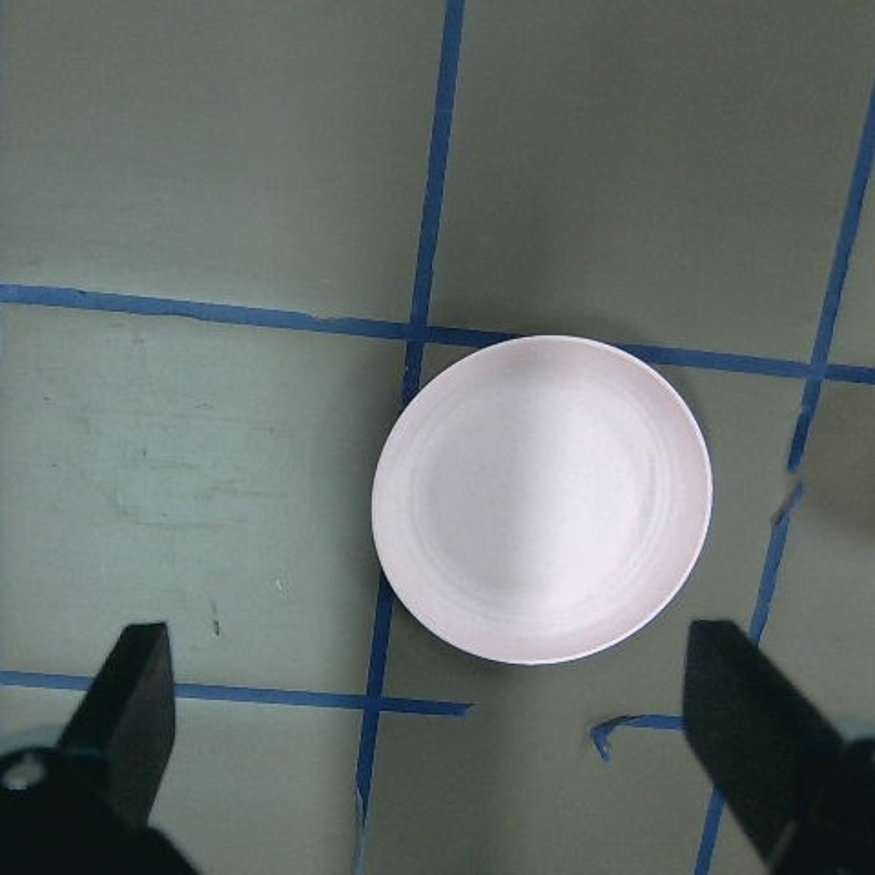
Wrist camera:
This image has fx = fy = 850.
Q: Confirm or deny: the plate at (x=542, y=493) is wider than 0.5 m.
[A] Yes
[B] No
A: B
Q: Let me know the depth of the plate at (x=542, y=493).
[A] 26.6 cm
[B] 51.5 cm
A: B
